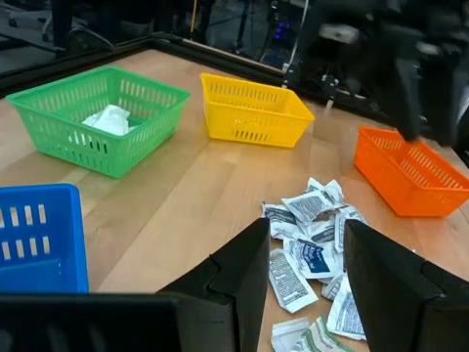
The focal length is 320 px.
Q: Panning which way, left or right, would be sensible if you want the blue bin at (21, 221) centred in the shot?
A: left
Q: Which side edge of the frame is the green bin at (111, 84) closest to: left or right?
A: left
